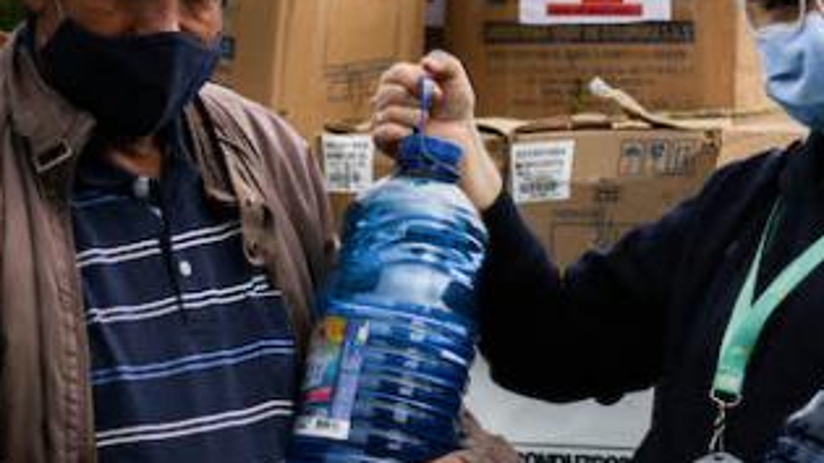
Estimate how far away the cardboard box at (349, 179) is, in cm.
345.9
